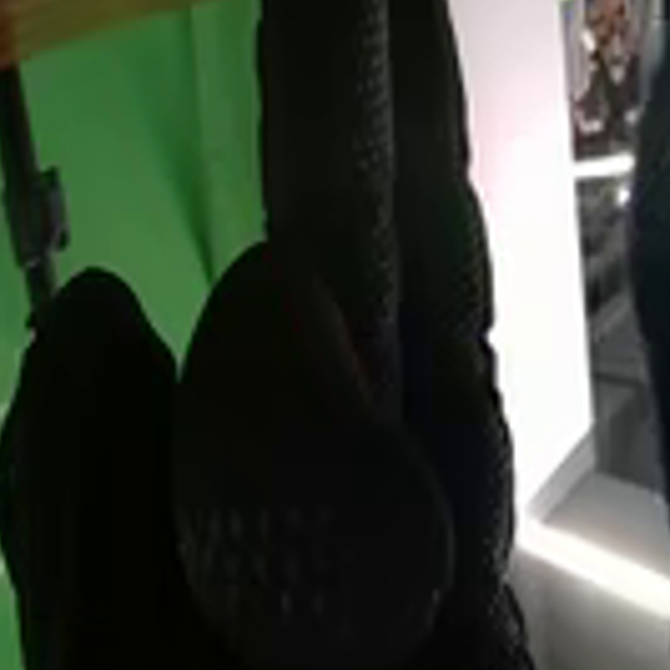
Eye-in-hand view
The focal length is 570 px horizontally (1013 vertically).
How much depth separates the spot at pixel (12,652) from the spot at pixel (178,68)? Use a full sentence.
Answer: The front-to-back separation from the spot at pixel (12,652) back to the spot at pixel (178,68) is 0.25 m.
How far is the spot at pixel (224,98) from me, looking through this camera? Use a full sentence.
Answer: The spot at pixel (224,98) has a depth from the camera of 1.38 m.
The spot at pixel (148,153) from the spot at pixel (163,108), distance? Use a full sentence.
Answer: The segment joining the spot at pixel (148,153) and the spot at pixel (163,108) has a length of 0.07 m.
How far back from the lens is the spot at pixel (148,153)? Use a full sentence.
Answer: Along the camera's viewing axis, the spot at pixel (148,153) is 1.26 m out.
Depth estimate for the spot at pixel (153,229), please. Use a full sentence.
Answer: In this image, the depth of the spot at pixel (153,229) is roughly 1.27 m.
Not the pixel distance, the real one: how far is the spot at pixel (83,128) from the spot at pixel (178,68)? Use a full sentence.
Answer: The segment joining the spot at pixel (83,128) and the spot at pixel (178,68) has a length of 0.25 m.
